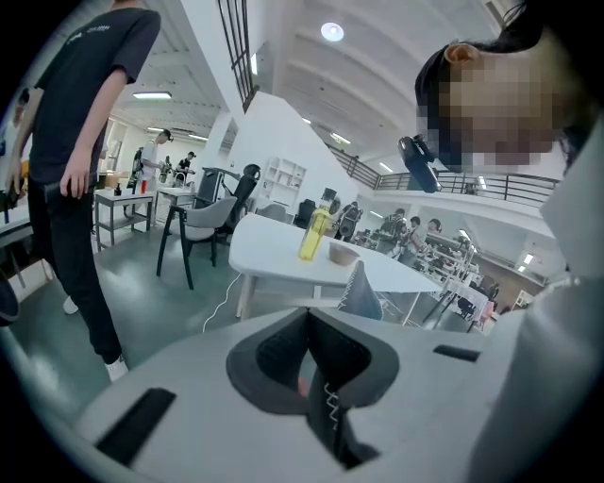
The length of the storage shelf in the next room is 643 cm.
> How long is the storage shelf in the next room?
643 cm
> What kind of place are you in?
I am in a large indoor workspace with white walls, tables and a railed upper level.
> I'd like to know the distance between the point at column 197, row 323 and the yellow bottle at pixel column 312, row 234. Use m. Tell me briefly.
About 0.91 meters.
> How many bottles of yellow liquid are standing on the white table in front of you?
There is one bottle of yellow liquid on the white table.
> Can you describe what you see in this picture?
A wide fisheye view shows a white table with a bottle and a small bowl on it, chairs nearby, a person in dark clothes standing on the left, someone with a blurred face close by on the right, and more people working in the background.
